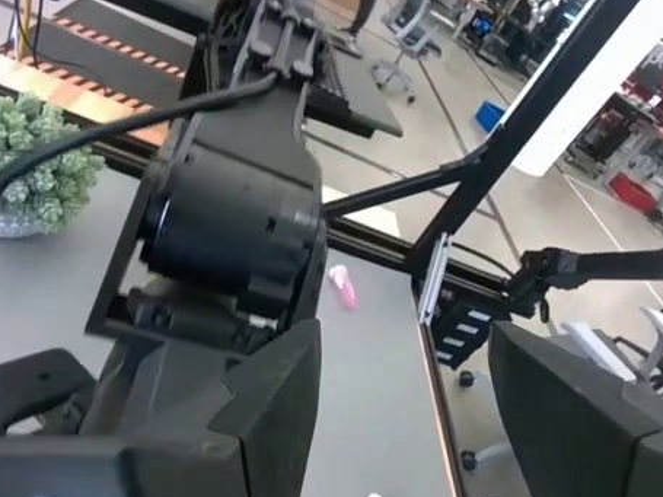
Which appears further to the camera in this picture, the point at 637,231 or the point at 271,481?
the point at 637,231

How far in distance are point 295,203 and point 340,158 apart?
2.798 meters

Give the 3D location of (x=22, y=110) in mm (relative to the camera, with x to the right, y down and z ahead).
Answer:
(-298, -134, 477)

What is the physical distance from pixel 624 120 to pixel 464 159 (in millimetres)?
5474

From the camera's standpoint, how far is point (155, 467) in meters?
0.039

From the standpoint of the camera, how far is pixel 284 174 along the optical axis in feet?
0.643

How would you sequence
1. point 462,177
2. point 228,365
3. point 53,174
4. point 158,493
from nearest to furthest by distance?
point 158,493
point 228,365
point 53,174
point 462,177

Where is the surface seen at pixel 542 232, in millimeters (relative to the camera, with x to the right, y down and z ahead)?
(1631, -124, 3532)

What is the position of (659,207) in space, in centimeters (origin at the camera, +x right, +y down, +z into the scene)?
(369.7, -46.3, 504.9)

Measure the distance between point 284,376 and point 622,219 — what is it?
18.644 feet

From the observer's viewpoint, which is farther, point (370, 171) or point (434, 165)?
point (434, 165)

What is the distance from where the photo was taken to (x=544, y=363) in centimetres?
7.8

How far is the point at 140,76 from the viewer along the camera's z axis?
2442 mm

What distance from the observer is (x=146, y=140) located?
73.4 centimetres

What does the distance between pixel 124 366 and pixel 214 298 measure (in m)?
0.041

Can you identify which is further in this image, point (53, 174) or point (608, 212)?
point (608, 212)

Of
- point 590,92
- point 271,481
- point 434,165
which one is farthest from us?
point 590,92

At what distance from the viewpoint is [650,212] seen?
5080mm

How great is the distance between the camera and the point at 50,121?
0.476 meters

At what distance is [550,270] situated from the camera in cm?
81.3

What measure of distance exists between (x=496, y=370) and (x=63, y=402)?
268 millimetres

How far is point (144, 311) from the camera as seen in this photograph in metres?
0.175

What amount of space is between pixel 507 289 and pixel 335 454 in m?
0.535
